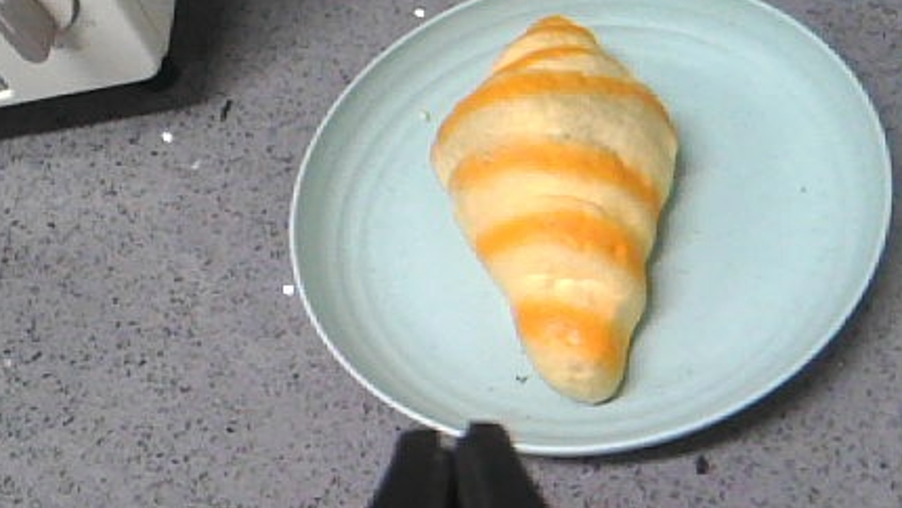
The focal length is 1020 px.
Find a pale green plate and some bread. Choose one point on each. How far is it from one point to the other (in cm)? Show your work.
Pale green plate: at (796, 183), depth: about 35.5 cm
Bread: at (563, 202), depth: about 32.4 cm
Gap in the image plane: about 8.3 cm
Depth gap = 35.5 - 32.4 = 3.1 cm
Distance = sqrt(gap in the image plane^2 + depth gap^2) = sqrt(8.3^2 + 3.1^2) = 8.9 cm
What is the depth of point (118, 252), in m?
0.41
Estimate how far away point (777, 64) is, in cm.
37.3
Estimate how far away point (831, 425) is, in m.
0.31
